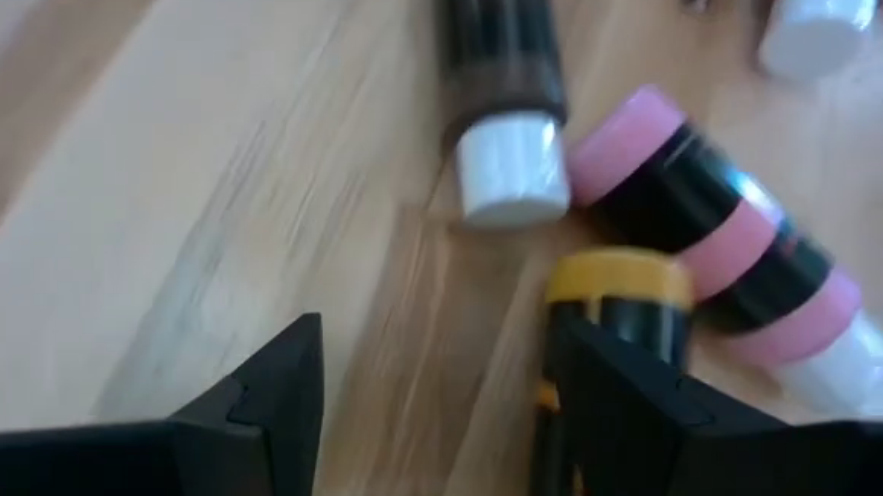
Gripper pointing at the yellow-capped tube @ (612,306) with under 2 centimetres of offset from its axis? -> No
